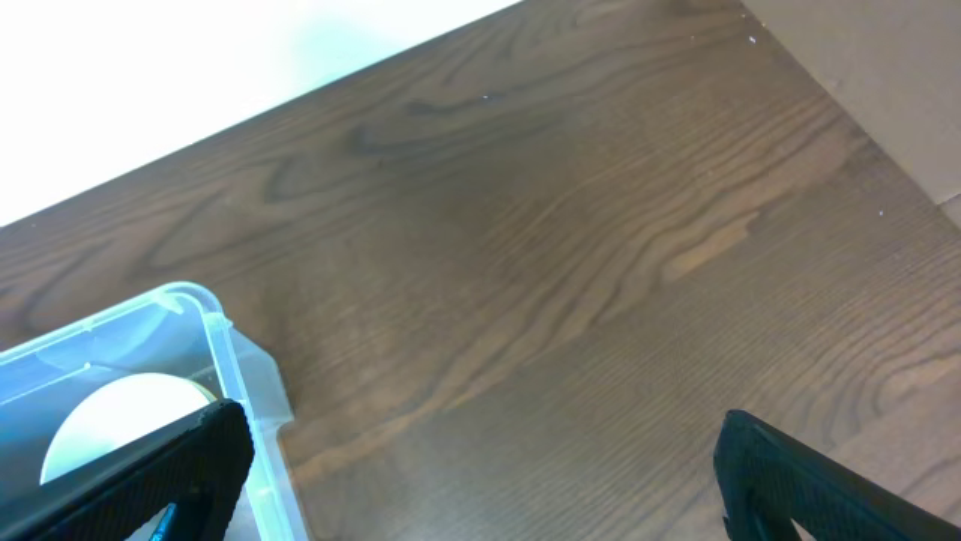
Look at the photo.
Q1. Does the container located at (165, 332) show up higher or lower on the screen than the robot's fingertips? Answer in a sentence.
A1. In the photo, the container located at (165, 332) appears higher than the robot's fingertips.

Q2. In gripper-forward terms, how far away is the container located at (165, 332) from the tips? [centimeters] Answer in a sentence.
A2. Looking down the gripper's axis, the fingertips are behind the container located at (165, 332) by 20.4 cm.

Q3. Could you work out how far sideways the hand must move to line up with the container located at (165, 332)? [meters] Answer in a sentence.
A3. The TCP must translate sideways to align with the container located at (165, 332), by 0.210 m left.

